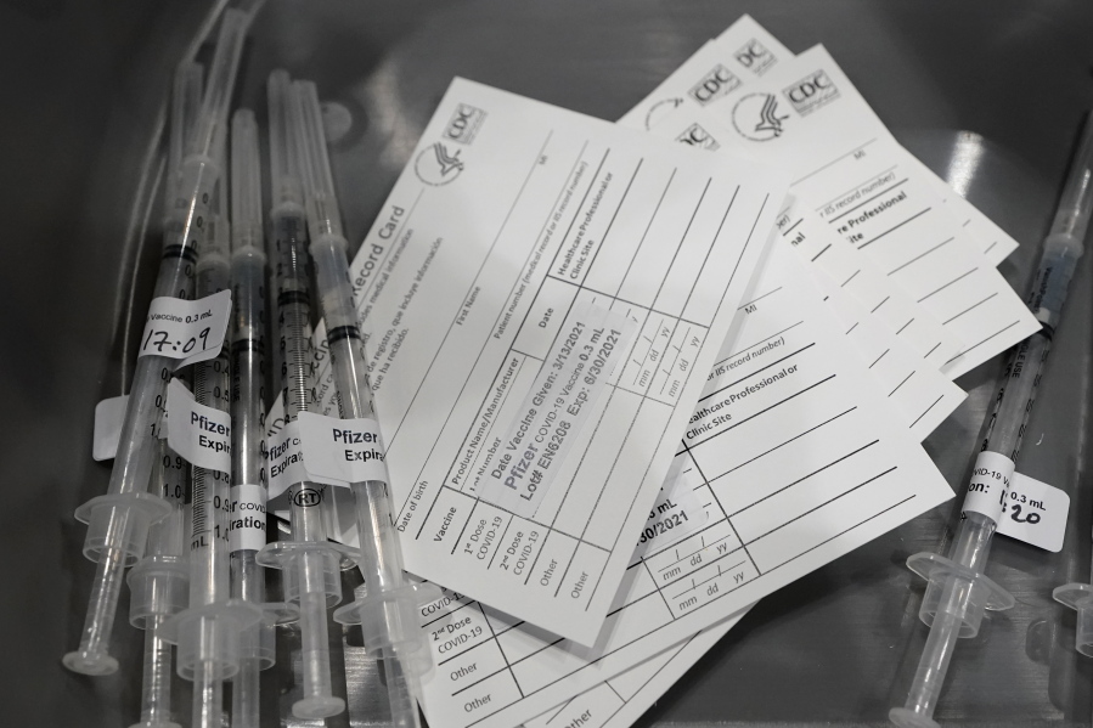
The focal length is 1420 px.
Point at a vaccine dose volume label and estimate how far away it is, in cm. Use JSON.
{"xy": [186, 328], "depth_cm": 27.9}
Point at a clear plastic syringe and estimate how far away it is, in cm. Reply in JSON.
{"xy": [155, 374], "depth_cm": 27.5}
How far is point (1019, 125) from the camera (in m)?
0.328
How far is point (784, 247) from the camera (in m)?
0.303
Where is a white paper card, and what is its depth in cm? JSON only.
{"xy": [513, 317], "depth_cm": 29.7}
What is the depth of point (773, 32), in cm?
34.2
